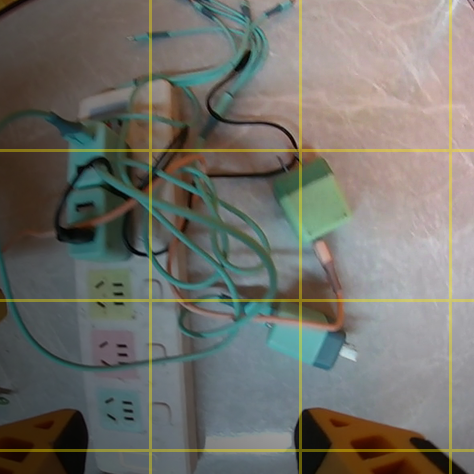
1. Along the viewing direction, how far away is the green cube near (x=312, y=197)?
0.201 m
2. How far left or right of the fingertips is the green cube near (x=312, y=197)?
0.075 m to the right
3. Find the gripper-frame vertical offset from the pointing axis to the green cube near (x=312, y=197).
0.021 m up
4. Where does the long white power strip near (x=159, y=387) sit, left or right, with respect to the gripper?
left
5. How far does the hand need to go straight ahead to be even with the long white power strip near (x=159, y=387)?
0.089 m
